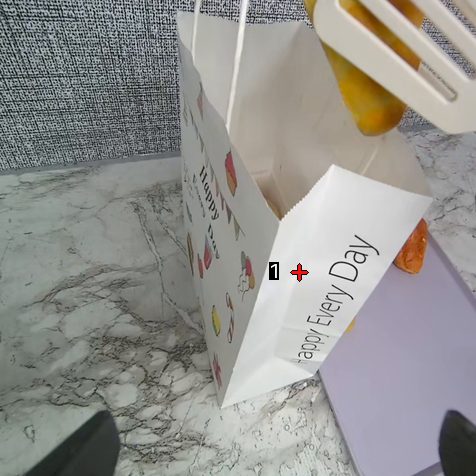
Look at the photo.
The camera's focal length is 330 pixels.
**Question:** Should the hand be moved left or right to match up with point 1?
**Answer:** Right

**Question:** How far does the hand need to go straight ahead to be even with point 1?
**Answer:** 0.11 m

